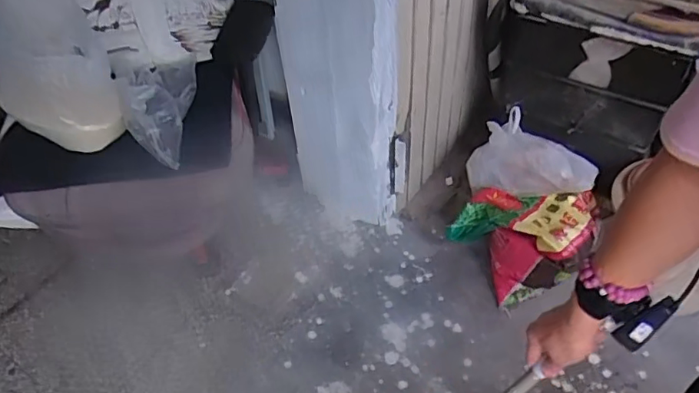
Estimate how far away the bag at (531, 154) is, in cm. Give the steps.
Opposite edges: (466, 169), (598, 169)
Real span ≈ 35.7 cm
Span in pixels = 598 - 466 = 132 px
Focal length ≈ 550 px
Depth = focal length · real span / span in pixels = 550 · 35.7 / 132 = 148.8 cm
